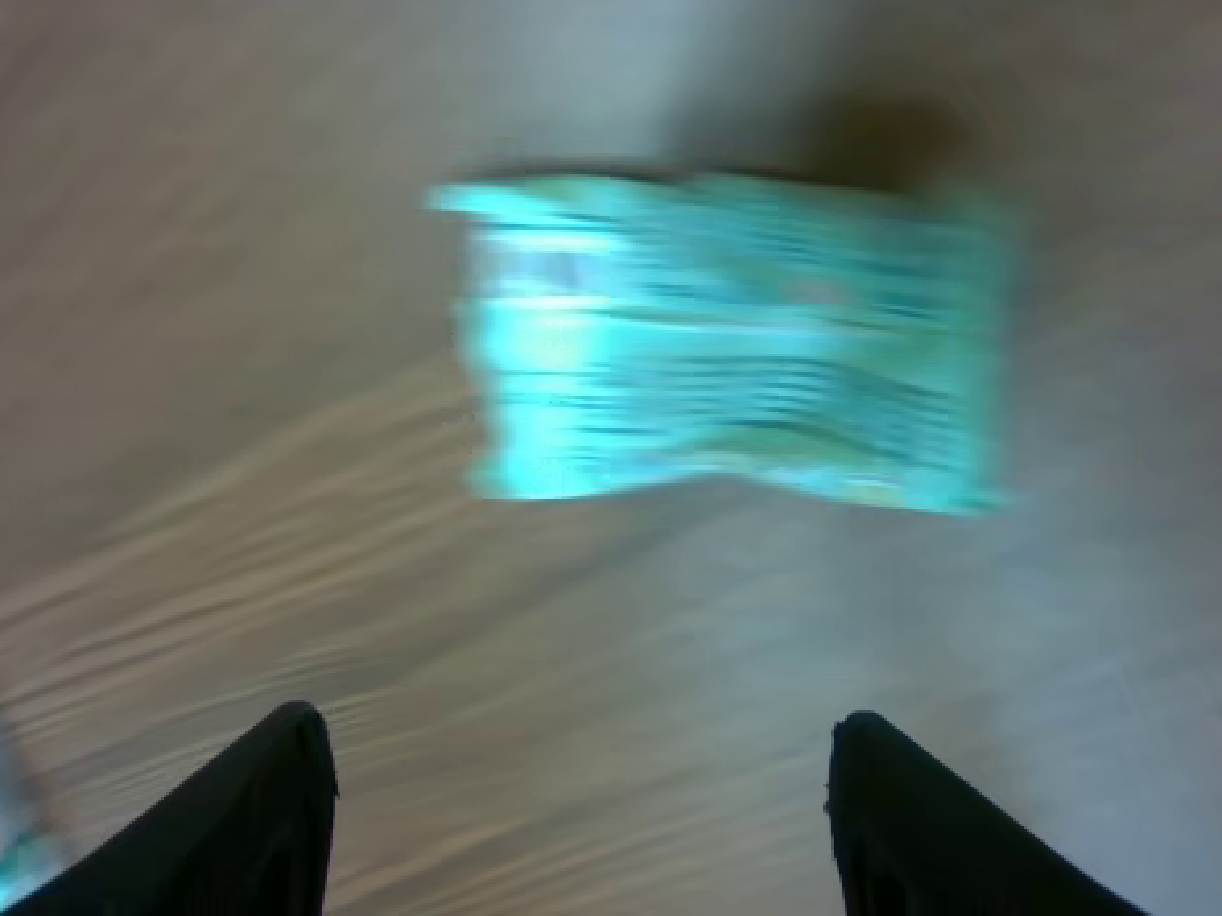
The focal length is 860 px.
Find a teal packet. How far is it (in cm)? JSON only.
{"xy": [724, 323], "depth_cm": 18.6}
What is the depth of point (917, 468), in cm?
19.7
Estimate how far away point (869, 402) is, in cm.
19.2
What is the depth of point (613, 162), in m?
0.197
